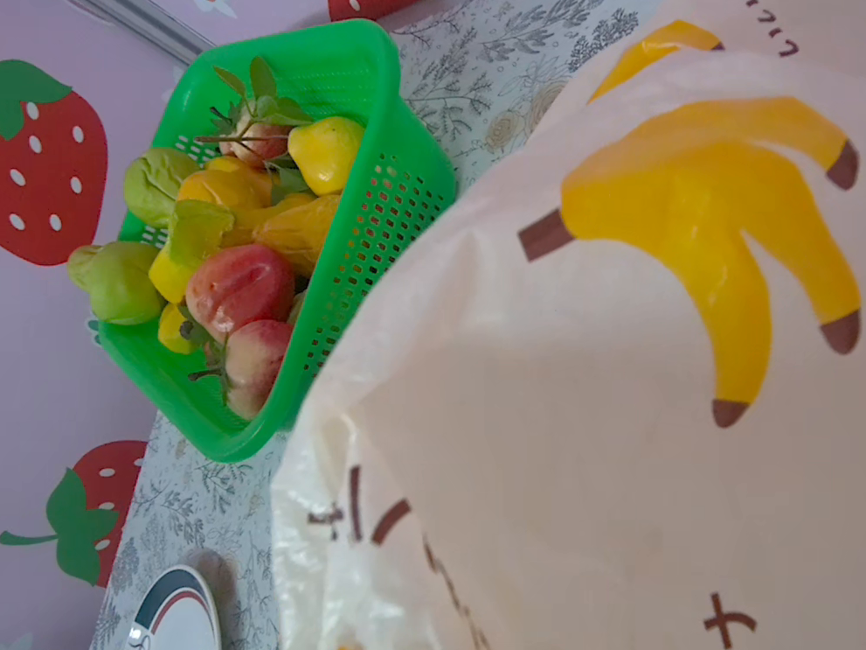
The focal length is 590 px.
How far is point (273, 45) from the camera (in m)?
0.432
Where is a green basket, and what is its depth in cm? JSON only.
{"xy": [334, 63], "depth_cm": 39.5}
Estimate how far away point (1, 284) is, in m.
0.607
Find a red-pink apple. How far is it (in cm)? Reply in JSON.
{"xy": [240, 289], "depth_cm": 37.1}
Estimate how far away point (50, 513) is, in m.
0.659
